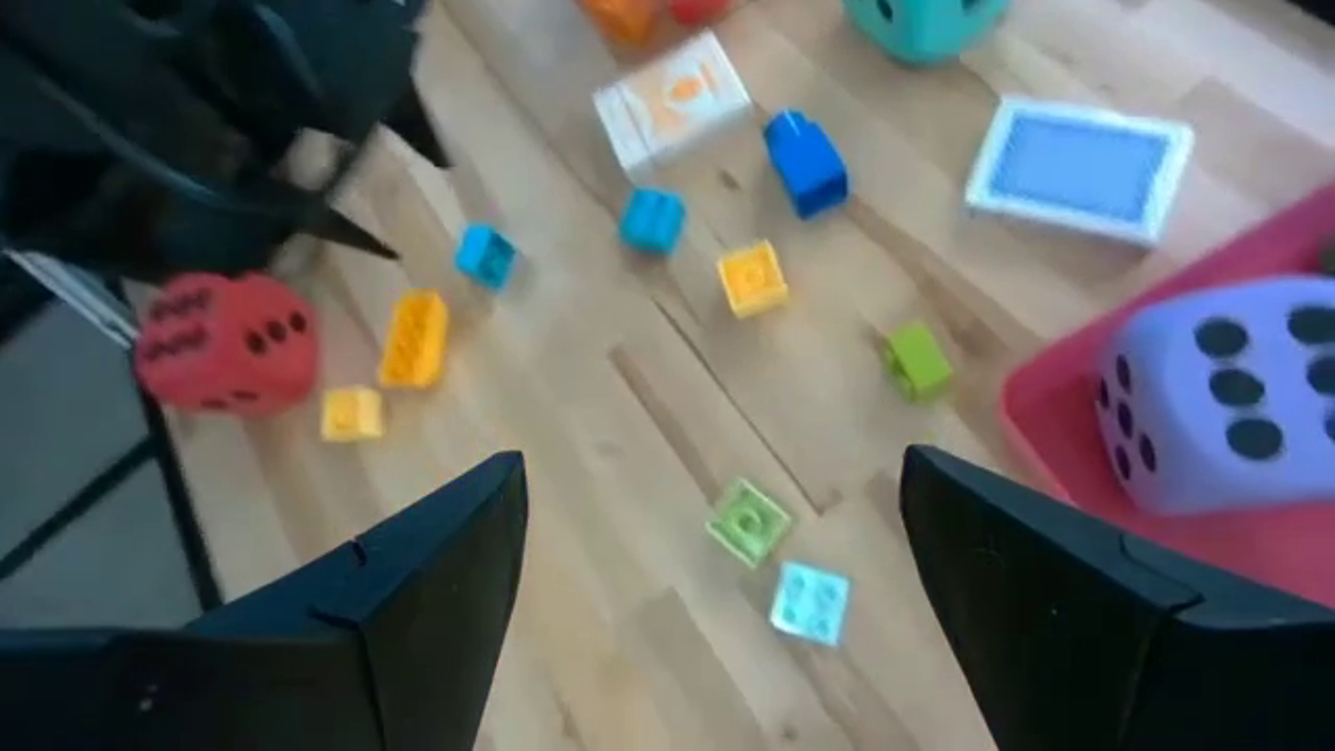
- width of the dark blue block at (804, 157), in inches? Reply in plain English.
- Just about 1.3 inches.
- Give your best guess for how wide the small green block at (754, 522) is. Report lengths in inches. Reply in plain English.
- 1.3 inches, roughly.
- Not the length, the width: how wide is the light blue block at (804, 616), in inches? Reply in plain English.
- 1.3 inches
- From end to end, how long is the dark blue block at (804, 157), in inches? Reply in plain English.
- Around 2.4 inches, longest side.
